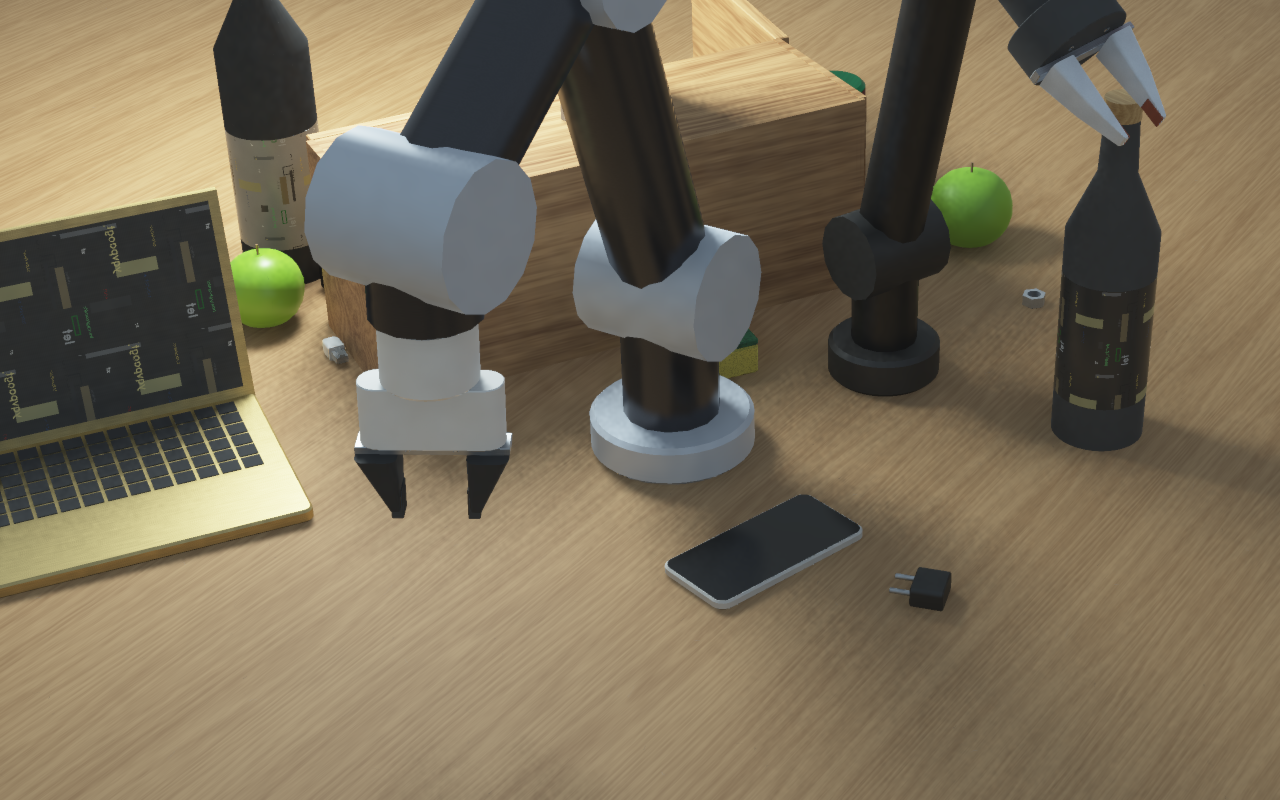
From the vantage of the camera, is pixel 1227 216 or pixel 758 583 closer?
pixel 758 583

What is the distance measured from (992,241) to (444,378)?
2.651ft

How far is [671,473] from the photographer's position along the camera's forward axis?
178.1 centimetres

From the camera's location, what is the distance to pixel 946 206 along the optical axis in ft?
6.872

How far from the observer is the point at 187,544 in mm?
1729

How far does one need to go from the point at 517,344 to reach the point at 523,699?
1.524 feet

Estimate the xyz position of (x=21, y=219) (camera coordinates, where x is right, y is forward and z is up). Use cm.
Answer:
(-64.3, 226.6, 18.8)

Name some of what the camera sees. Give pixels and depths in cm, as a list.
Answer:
- laptop (128, 396): 187.9 cm
- plug (335, 350): 198.0 cm

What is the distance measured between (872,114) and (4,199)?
0.942m

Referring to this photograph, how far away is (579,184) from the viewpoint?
189.3 cm

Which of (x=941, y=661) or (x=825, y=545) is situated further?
(x=825, y=545)

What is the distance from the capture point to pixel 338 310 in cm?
199.6

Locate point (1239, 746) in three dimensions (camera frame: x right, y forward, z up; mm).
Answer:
(409, 1488, -236)

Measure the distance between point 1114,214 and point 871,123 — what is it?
712mm

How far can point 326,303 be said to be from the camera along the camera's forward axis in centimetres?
203.2

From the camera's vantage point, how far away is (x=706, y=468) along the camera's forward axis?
1.786m

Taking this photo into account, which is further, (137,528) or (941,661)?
(137,528)

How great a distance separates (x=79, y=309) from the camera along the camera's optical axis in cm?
184.4
